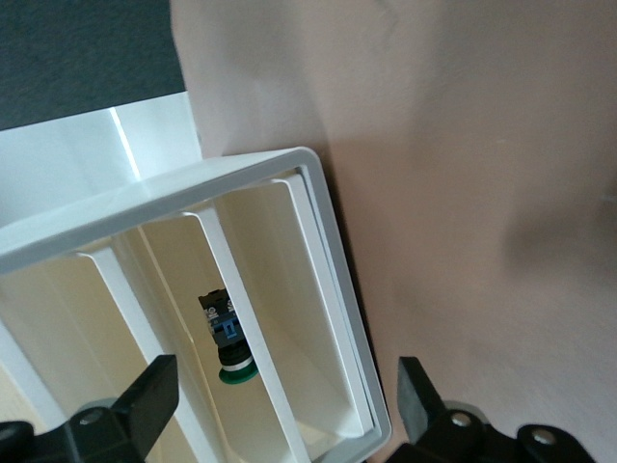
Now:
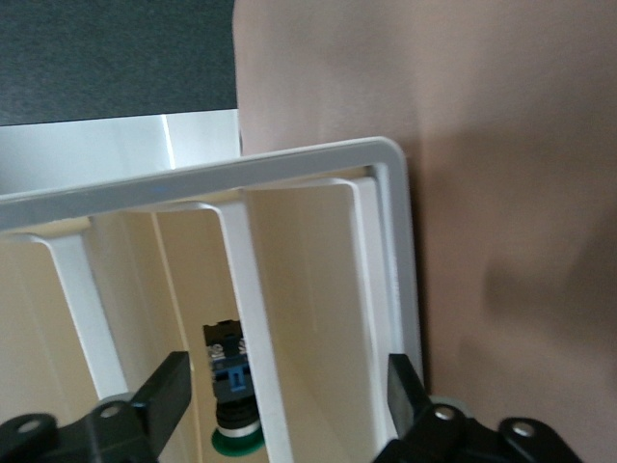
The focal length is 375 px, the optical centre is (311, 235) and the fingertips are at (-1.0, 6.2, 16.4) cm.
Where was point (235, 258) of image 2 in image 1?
[215, 249]
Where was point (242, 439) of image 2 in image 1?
[241, 370]
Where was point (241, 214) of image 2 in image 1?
[213, 216]
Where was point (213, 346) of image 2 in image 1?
[208, 309]
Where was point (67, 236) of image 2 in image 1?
[101, 249]
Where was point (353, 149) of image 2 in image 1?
[282, 158]
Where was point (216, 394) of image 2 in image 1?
[216, 342]
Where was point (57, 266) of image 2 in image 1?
[99, 270]
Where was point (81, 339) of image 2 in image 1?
[124, 317]
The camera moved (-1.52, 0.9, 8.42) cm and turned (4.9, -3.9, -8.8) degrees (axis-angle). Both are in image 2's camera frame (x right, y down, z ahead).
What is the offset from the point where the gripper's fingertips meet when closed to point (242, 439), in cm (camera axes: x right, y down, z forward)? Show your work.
In image 1: (241, 370)
Lens distortion: small
Without the rotation = (241, 370) rotated by (-4.9, 3.9, 8.8) degrees = (242, 395)
Disparity in y = 395 − 439 = -44 px
Pixels from centre = 395 − 235 = 160 px
Depth = (focal length × move down − pixels from centre × move ahead) / disparity = (375 × 0.9 − 160 × 8.42) / (-44) = (337.5 − 1347.2) / (-44) = -1009.7 / (-44) = 22.9 cm
Right of the camera = (x − centre x) × depth / focal length = (242 − 311) × 22.9 / 375 = -4.2 cm
Down from the camera = (y − centre y) × depth / focal length = (439 − 235) × 22.9 / 375 = 12.5 cm
From the fingertips = (right, down, depth) − fingertips = (-4.2, 12.5, 22.9) − (-1.0, 6.2, 16.4) = (-3.2, 6.3, 6.5) cm
Would closing now pinch that exact spot? no
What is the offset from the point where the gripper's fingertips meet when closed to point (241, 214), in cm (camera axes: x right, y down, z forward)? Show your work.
In image 1: (213, 216)
Lens distortion: small
Without the rotation = (213, 216) rotated by (-4.9, 3.9, 8.8) degrees = (241, 235)
Disparity in y = 235 − 214 = 21 px
Pixels from centre = 235 − 235 = 0 px
Depth = (focal length × move down − pixels from centre × move ahead) / disparity = (375 × 0.9 − 0 × 8.42) / 21 = (337.5 − 0) / 21 = 337.5 / 21 = 16.1 cm
Right of the camera = (x − centre x) × depth / focal length = (241 − 311) × 16.1 / 375 = -3.0 cm
Down from the camera = (y − centre y) × depth / focal length = (214 − 235) × 16.1 / 375 = -0.9 cm
From the fingertips = (right, down, depth) − fingertips = (-3.0, -0.9, 16.1) − (-1.0, 6.2, 16.4) = (-2.0, -7.1, -0.3) cm
Would closing now pinch that exact spot? no
